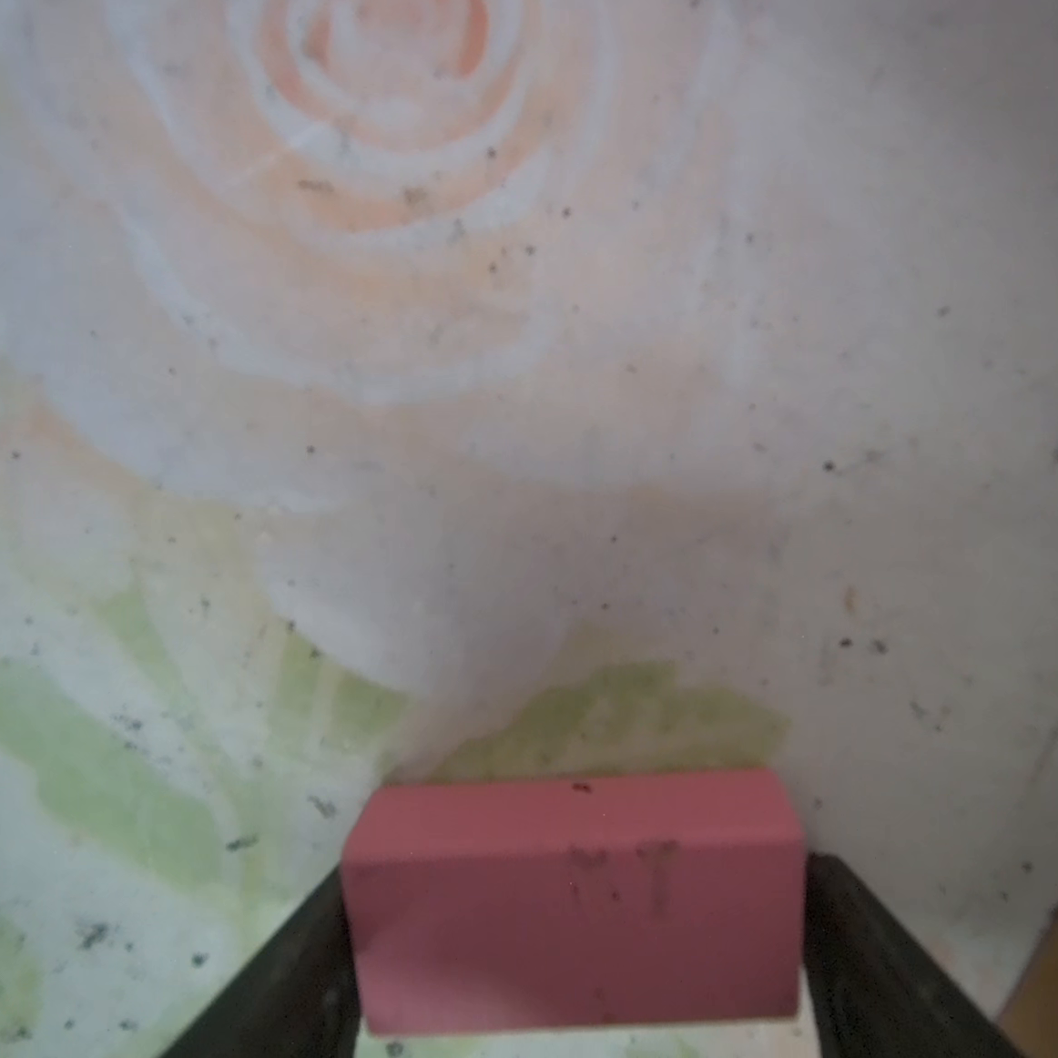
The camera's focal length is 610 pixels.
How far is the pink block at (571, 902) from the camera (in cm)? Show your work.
Real size ≈ 6.0 cm
Endpoints: (347, 914), (802, 891)
Apparent size = √((802 − 347)² + (914 − 891)²) = 456 px
Distance = focal length × real size ÷ apparent size = 610 × 6.0 ÷ 456 = 8.0 cm
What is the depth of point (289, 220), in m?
0.08
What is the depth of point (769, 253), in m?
0.08
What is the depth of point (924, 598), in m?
0.09
